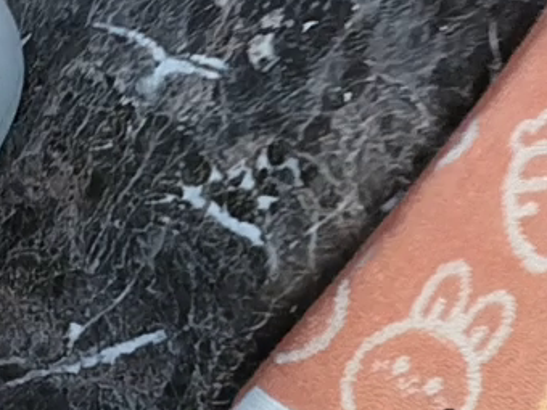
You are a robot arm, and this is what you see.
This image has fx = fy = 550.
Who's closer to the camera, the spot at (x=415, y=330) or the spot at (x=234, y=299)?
The spot at (x=415, y=330) is nearer the lens.
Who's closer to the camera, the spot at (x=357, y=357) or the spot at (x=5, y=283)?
The spot at (x=357, y=357) is nearer the lens.
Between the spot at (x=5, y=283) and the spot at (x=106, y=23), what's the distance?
About 13.0 cm, straight-line.
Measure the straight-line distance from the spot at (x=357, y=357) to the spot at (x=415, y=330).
roughly 2.2 cm
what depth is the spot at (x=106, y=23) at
The depth is 23.9 cm.
